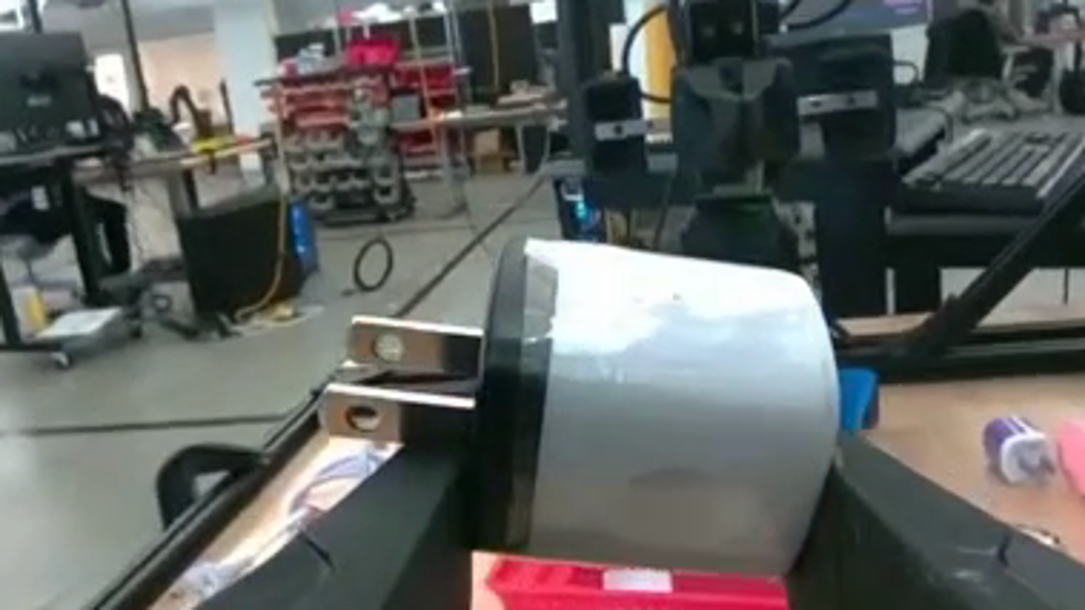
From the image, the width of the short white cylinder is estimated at 1.4 inches.
